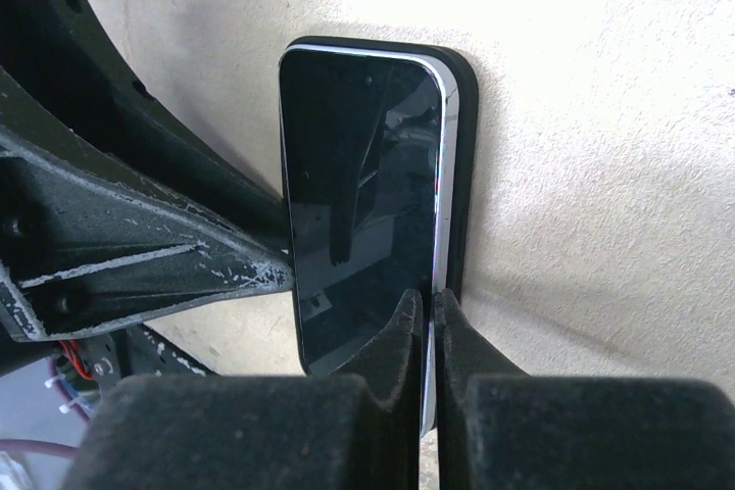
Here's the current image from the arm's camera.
> The phone at [379, 101], relative to the gripper: left side or right side?
Left
> How far ahead of the fingertips is the phone at [379, 101], measured along the gripper's pointing direction? [millimetres]
37 millimetres
